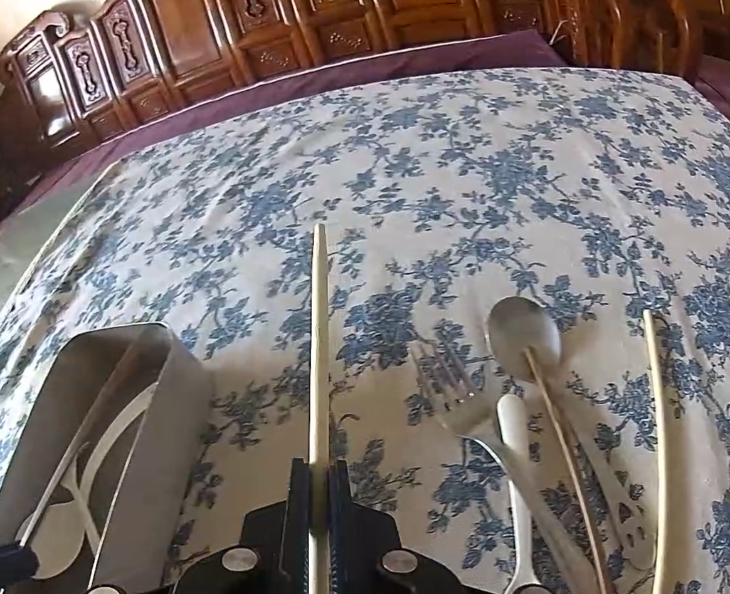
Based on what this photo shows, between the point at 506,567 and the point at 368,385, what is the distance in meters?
0.127

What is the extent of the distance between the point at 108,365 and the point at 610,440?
13.42 inches

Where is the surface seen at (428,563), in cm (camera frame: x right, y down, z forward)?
(1.4, 5.0, 7.3)

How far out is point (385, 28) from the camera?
1056 mm

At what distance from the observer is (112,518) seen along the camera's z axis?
16.6cm

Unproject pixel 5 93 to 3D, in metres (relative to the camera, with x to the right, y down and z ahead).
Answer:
(-1.505, -0.992, 1.286)

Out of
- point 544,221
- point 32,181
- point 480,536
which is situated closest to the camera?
point 480,536

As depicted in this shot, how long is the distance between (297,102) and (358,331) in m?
0.468

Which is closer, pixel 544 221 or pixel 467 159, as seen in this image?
pixel 544 221

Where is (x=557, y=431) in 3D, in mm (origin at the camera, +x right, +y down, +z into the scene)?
(99, 63, 199)

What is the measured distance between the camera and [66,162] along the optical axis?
1.439m

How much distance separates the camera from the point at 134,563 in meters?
0.172

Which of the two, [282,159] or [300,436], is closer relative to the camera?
[300,436]

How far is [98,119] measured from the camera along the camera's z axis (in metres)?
1.342

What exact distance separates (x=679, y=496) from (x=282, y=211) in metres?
0.380

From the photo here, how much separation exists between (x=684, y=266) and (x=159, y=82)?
4.952 feet

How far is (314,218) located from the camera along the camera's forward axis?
0.378 m

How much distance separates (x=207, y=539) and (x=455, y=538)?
135mm

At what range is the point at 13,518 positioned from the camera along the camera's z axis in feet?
0.633

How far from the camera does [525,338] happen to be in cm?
23.4

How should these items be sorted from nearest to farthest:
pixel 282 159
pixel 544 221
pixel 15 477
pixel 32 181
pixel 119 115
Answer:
1. pixel 15 477
2. pixel 544 221
3. pixel 282 159
4. pixel 119 115
5. pixel 32 181

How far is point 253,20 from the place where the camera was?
1089mm
